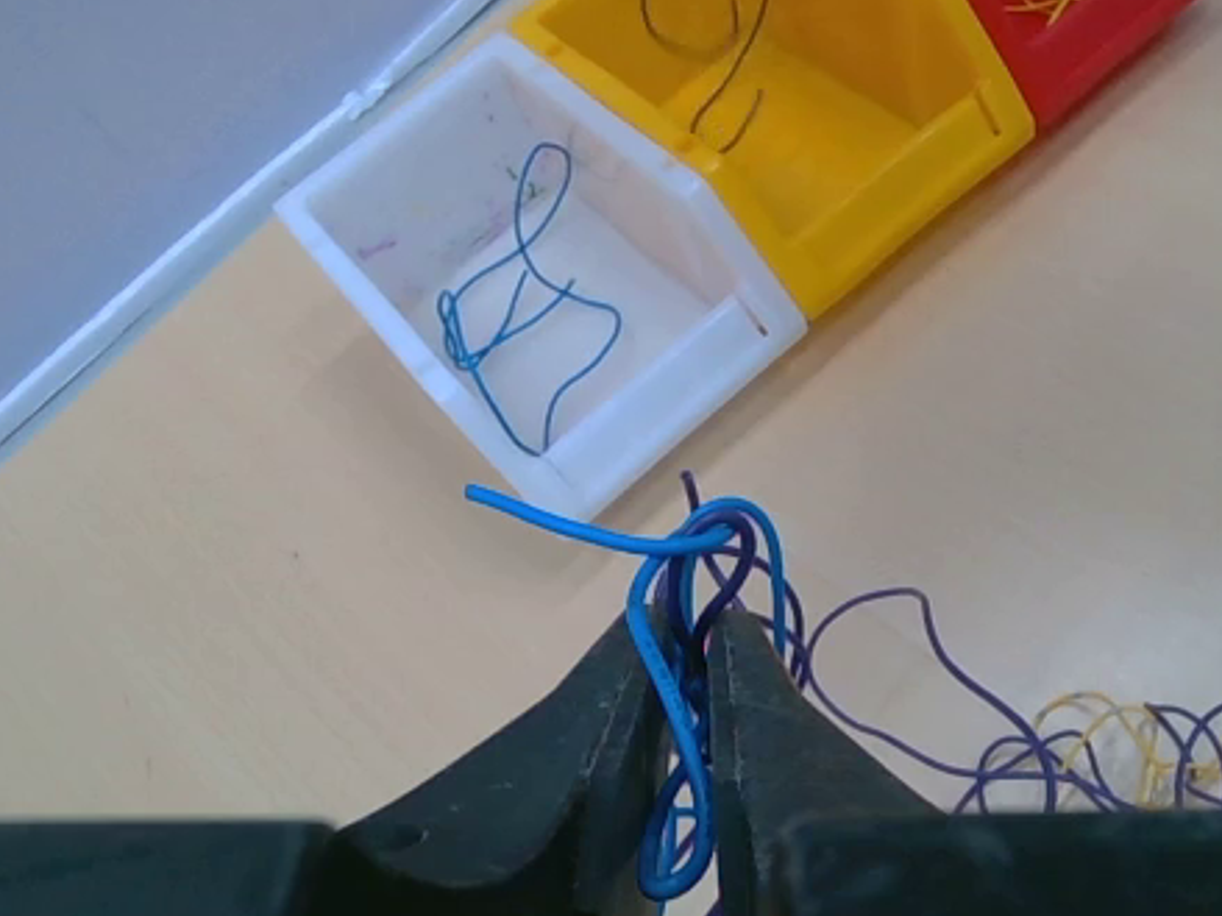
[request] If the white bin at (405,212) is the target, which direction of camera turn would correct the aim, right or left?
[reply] Left
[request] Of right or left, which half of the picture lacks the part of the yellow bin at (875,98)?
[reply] Left
